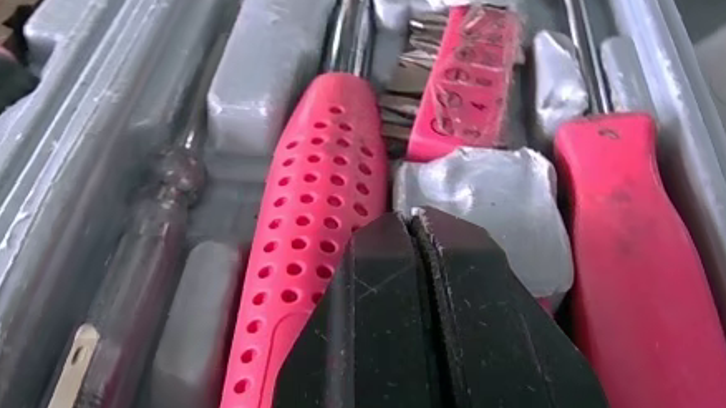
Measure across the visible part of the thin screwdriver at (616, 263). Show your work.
Real size: about 2.0 cm
Opposite edges: (575, 277), (690, 239)
Size in the image = sqrt((690 - 575)^2 + (277 - 239)^2) = 121 px
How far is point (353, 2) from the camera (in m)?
0.15
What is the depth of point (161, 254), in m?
0.10
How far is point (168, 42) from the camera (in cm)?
13.0
